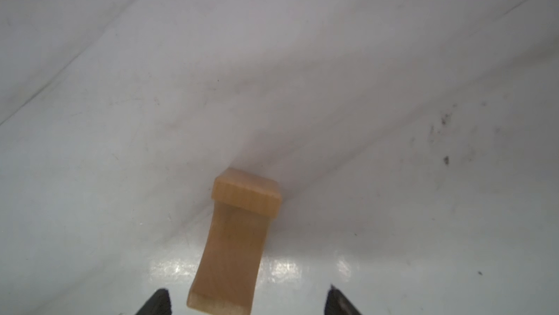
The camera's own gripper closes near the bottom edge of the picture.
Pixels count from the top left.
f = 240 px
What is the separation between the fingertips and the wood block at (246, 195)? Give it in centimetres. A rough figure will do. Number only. 4
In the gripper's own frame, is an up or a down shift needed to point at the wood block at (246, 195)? up
